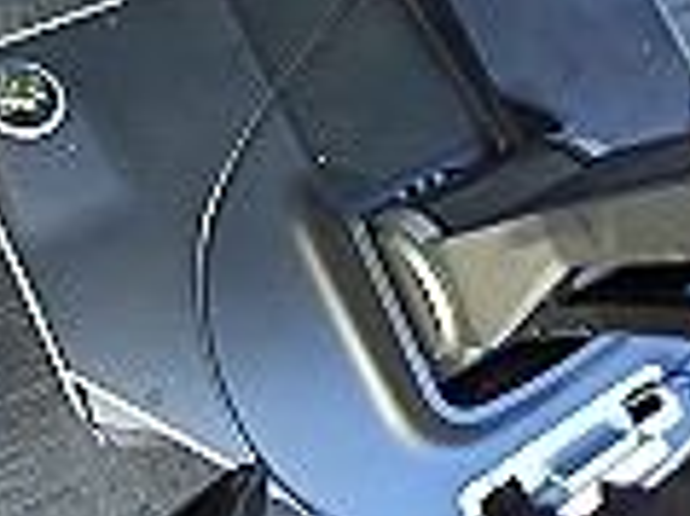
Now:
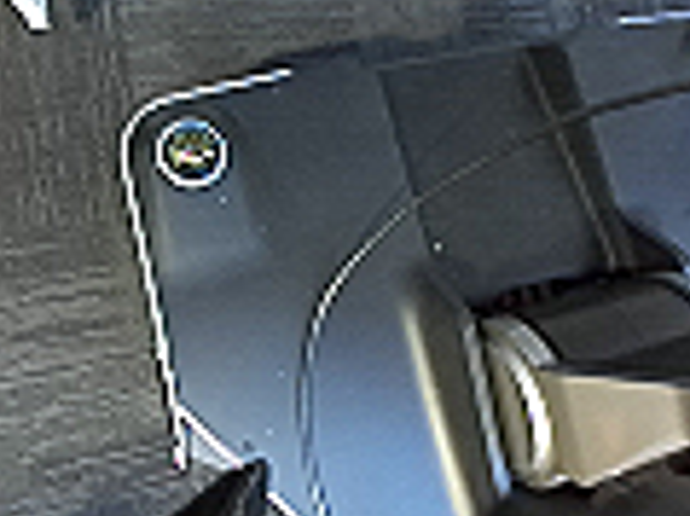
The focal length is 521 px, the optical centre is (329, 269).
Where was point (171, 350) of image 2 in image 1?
[44, 314]
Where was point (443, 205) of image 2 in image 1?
[319, 115]
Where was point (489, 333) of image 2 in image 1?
[379, 226]
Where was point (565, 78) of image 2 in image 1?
out of view
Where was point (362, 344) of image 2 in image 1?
[255, 269]
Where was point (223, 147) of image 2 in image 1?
[59, 89]
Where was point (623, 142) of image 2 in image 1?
[488, 19]
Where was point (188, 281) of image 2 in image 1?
[50, 238]
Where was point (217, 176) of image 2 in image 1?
[58, 121]
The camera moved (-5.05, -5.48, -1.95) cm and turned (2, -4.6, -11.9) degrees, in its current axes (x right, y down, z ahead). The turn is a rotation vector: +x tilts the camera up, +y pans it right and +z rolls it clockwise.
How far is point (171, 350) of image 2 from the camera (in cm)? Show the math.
Same point in image 1: (44, 314)
Lens distortion: small
Without the rotation = (44, 314) rotated by (-2, 4.6, 11.9) degrees = (91, 277)
Disparity in x = 91 - 171 = -80 px
Pixels from centre = 91 - 329 = -238 px
Depth = (focal length * move right - pixels from centre * move ahead) / disparity = (521 * (-5.05) - (-238) * (-1.95)) / (-80) = (-2631.05 - 464.1) / (-80) = -3095.15 / (-80) = 38.7 cm
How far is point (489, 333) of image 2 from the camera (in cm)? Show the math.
Same point in image 1: (379, 226)
Lens distortion: small
Without the rotation = (379, 226) rotated by (-2, 4.6, 11.9) degrees = (427, 259)
Disparity in y = 259 - 333 = -74 px
Pixels from centre = 259 - 269 = -10 px
Depth = (focal length * move down - pixels from centre * move ahead) / disparity = (521 * (-5.48) - (-10) * (-1.95)) / (-74) = (-2855.08 - 19.5) / (-74) = -2874.58 / (-74) = 38.8 cm
